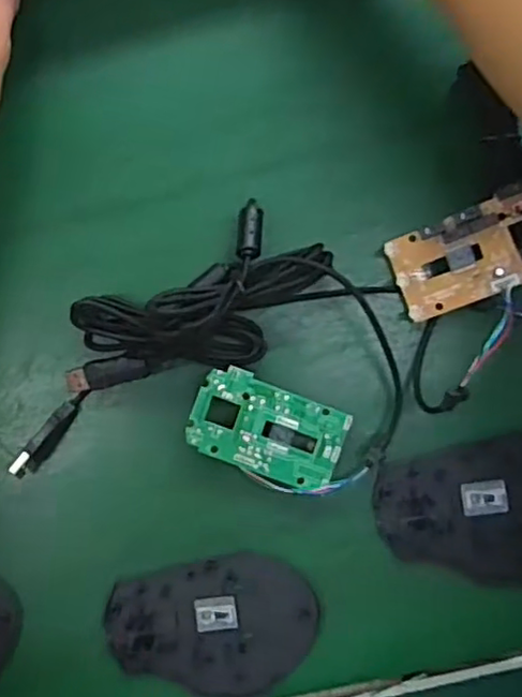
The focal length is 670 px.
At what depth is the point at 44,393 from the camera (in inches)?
14.00

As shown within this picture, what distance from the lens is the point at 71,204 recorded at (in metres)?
0.35

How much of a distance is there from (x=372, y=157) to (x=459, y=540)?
20.3 centimetres

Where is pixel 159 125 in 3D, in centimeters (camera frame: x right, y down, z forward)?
(-5.5, -11.5, 35.0)

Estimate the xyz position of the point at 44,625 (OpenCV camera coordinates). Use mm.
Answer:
(-118, 150, 348)

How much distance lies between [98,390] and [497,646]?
0.820 feet

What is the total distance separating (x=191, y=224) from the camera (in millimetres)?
358

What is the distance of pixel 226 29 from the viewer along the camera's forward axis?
0.36 meters

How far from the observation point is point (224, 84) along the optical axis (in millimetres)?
357

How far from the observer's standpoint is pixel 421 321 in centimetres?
36.4

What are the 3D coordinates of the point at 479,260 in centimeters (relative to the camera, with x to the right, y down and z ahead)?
(10.5, -4.3, 35.6)

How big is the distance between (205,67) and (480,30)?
0.14 meters

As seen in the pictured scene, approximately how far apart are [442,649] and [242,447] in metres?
0.15

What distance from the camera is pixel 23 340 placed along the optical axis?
0.35 meters

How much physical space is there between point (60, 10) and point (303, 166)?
15.2cm

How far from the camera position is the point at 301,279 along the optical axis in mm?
359

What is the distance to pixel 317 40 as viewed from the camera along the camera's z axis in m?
0.37

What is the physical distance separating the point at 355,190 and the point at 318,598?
0.702ft
